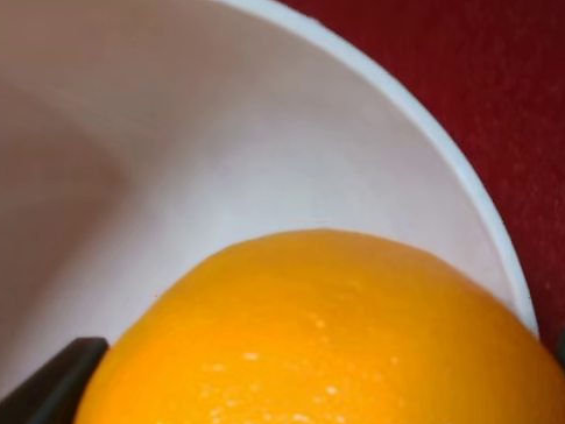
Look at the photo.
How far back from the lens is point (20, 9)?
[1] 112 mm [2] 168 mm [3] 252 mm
1
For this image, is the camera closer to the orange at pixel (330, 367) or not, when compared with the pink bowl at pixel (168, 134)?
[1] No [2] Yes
2
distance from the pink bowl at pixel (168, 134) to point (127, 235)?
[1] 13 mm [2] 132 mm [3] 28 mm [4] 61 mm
3
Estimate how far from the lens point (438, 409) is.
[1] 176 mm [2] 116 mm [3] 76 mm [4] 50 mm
3
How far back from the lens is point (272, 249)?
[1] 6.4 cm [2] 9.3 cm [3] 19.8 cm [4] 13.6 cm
2
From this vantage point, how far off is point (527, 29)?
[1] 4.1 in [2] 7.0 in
2
